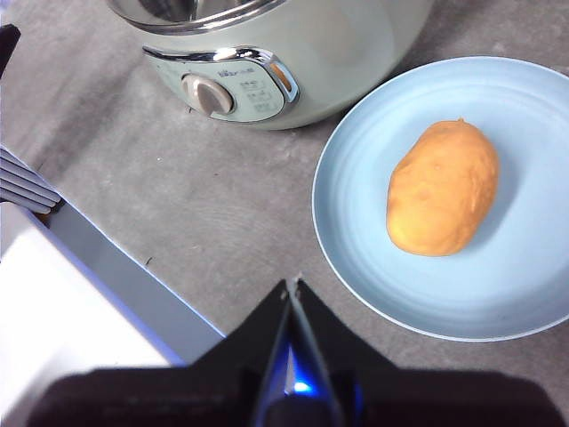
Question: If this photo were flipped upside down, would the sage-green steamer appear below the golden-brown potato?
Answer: Yes.

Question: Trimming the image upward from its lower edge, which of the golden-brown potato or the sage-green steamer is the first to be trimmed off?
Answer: The golden-brown potato.

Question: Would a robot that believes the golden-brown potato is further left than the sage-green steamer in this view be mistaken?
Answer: Yes.

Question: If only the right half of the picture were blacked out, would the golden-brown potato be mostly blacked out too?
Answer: Yes.

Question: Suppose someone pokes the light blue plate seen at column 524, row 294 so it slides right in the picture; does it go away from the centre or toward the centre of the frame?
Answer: Away from the centre.

